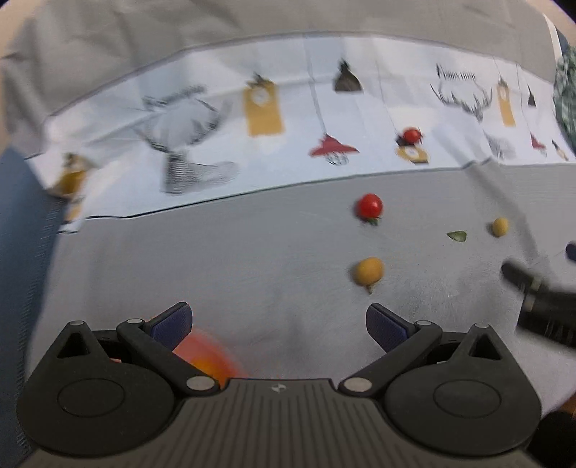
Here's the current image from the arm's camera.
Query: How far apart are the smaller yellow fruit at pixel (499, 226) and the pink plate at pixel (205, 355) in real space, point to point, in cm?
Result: Around 40.6 centimetres, point to point.
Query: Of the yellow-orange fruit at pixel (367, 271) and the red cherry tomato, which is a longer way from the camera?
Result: The red cherry tomato sits farther back.
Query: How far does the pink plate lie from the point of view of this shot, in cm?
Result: Its depth is about 22.0 centimetres.
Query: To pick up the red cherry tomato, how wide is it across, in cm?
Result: Best guess: 3.7 centimetres.
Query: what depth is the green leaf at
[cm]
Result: Estimated at 30.3 centimetres.
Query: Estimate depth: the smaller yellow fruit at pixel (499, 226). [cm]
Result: 28.8 centimetres, roughly.
